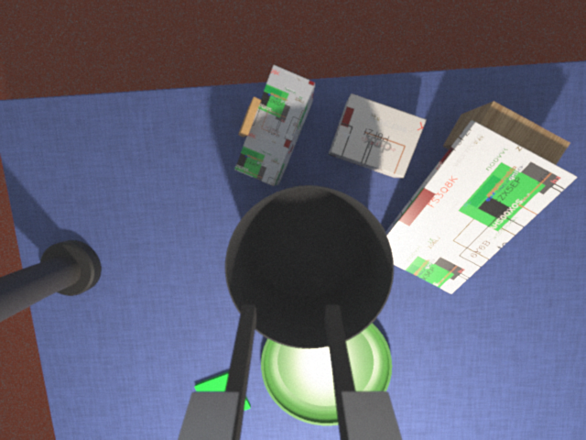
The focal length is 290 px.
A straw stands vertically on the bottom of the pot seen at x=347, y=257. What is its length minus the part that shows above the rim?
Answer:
135 mm
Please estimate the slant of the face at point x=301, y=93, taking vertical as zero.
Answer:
90 deg
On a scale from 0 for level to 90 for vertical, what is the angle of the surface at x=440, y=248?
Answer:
22 deg
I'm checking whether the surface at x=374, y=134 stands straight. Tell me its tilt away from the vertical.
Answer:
90 deg
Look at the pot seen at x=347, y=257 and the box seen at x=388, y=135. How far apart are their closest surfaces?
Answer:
48 mm
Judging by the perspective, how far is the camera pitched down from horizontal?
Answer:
81 deg
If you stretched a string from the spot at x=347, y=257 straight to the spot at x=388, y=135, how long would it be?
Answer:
190 mm
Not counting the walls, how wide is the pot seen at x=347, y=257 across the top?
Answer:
185 mm
